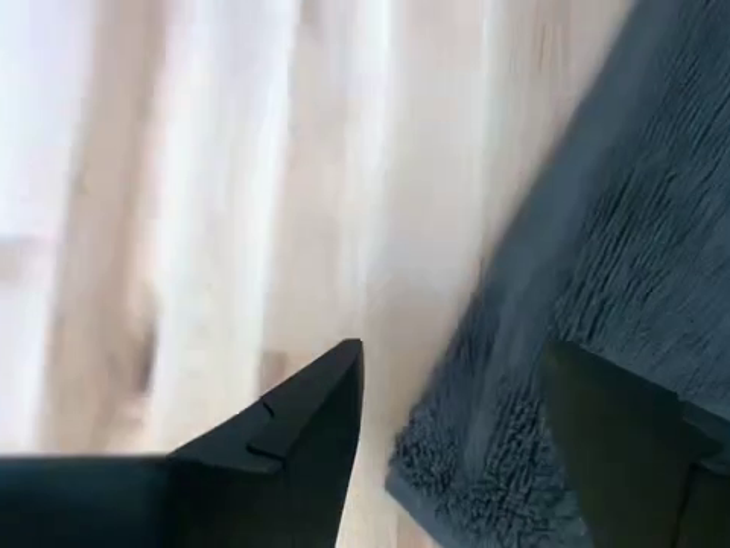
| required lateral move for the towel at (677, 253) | right |
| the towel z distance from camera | 23.1 centimetres |
